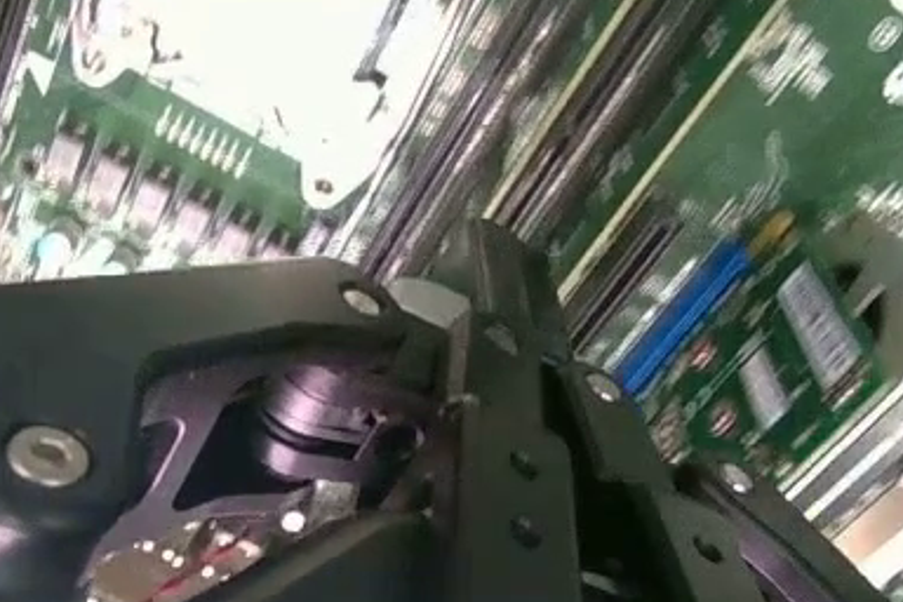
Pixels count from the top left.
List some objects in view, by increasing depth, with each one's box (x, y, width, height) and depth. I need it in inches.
1. black memory slot: [564, 198, 118, 152]; 8.1 in
2. blue expansion slot: [616, 240, 136, 157]; 8.1 in

